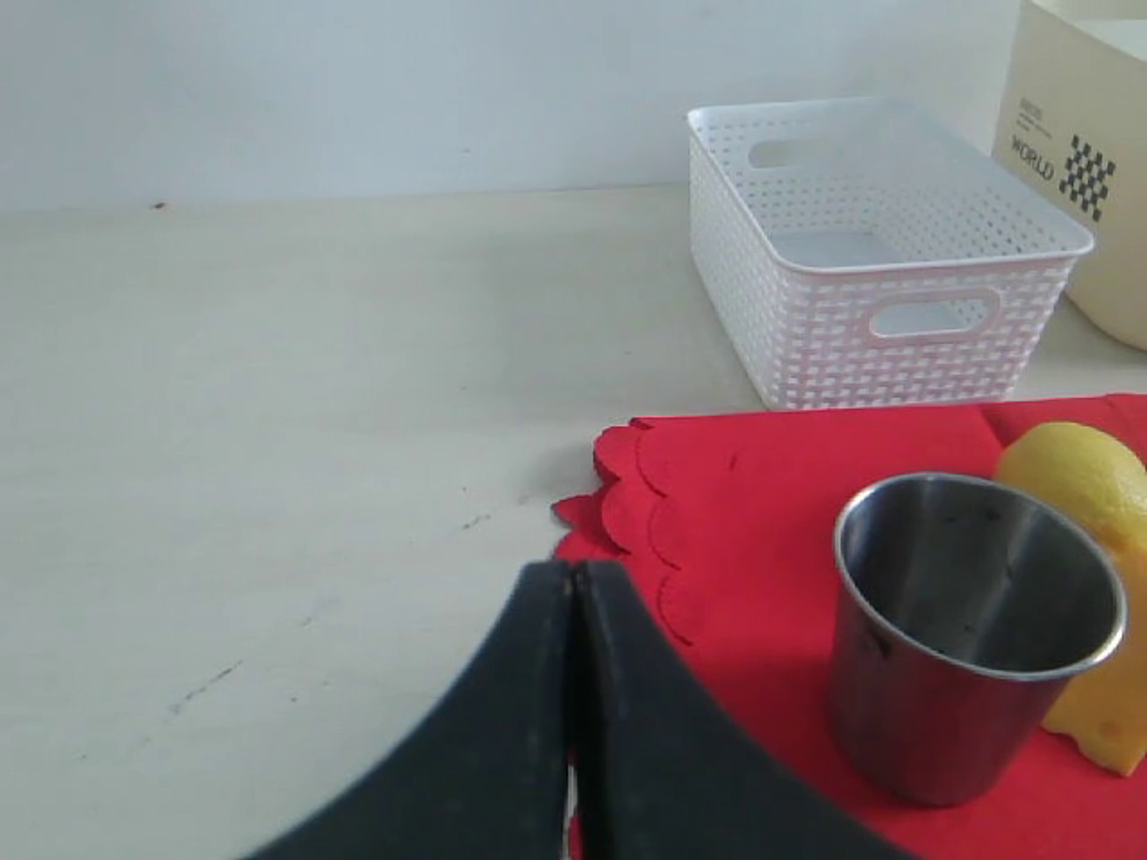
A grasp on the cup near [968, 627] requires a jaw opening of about 9.9 cm.
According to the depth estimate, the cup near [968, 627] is 29.7 cm from the camera.
